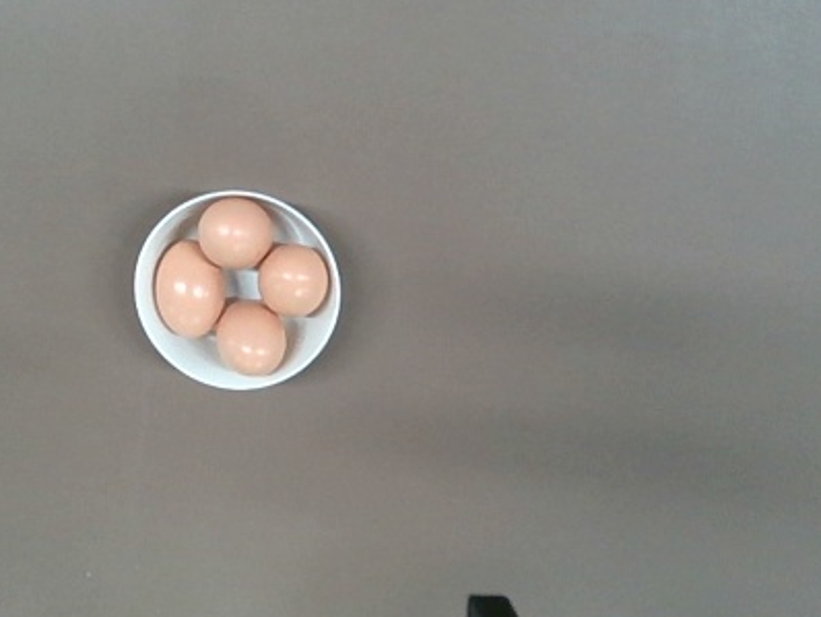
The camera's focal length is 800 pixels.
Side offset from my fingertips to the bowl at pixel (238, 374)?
Left by 1.9 cm.
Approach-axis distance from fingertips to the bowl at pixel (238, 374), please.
32.3 cm.
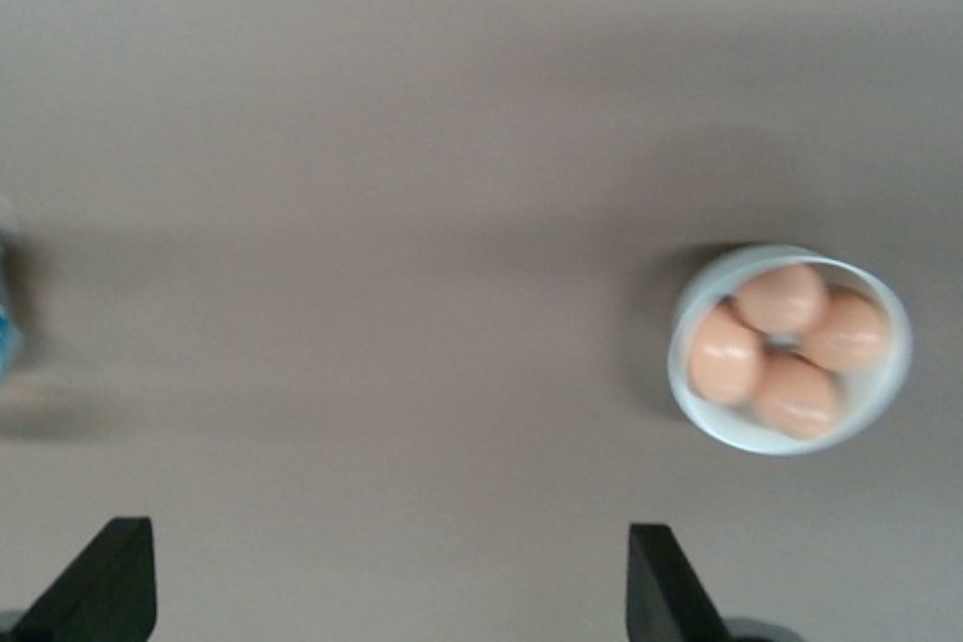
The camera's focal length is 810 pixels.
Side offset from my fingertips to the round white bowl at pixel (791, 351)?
Right by 20.3 cm.
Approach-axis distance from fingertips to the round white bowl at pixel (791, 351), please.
28.1 cm.
